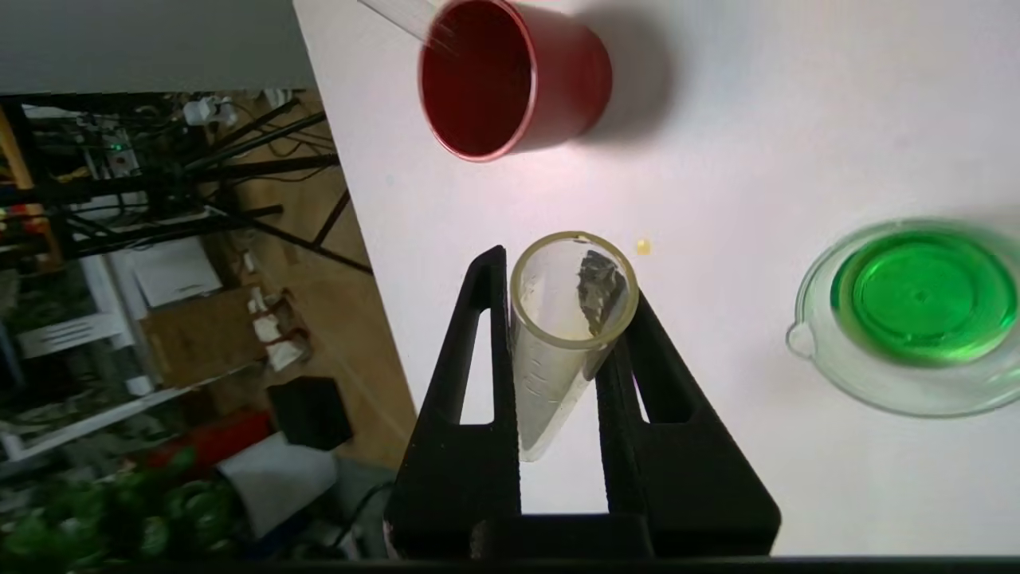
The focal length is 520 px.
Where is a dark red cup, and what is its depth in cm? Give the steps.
Position in the image: (515, 70)
Opposite edges: (419, 80), (611, 80)
Size in pixels = 611 - 419 = 192 px
True size ≈ 11.3 cm
Distance = focal length · true size / size in pixels = 520 · 11.3 / 192 = 30.6 cm
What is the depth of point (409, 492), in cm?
7.3
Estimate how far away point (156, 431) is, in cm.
299.3
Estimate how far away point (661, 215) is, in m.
0.318
